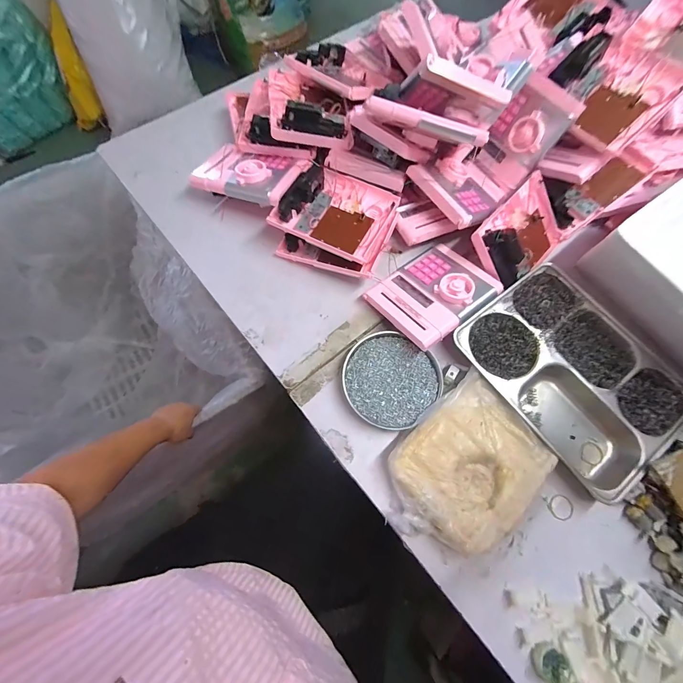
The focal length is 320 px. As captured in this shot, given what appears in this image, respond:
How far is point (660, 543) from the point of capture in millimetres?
400

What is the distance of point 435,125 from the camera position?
0.42 metres

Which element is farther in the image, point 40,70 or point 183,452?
point 40,70

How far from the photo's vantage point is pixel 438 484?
395 mm

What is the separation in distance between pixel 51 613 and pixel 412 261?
52.1 centimetres

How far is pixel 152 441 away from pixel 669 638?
2.302 feet

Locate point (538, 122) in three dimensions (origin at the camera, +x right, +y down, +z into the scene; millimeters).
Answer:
(302, -336, 496)

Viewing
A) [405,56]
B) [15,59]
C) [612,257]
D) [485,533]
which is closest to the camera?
[485,533]

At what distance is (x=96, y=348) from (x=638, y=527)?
1385 millimetres

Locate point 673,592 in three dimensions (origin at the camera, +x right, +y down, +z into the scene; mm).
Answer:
(388, 292, 378)

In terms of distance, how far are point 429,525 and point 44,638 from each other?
0.34 m

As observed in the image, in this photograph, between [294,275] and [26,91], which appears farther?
[26,91]

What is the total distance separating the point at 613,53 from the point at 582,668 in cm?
80.6

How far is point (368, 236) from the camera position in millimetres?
482

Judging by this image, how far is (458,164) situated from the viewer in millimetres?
513

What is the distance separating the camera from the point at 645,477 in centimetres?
40.2

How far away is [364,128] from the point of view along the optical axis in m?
0.50

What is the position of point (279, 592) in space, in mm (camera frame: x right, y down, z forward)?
(-75, 303, 389)

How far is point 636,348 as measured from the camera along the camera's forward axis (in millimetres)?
467

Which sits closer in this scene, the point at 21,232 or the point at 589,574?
the point at 589,574

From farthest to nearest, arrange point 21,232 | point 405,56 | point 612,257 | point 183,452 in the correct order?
1. point 21,232
2. point 183,452
3. point 405,56
4. point 612,257

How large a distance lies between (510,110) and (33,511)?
77.5cm

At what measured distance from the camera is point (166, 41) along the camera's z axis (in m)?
1.29
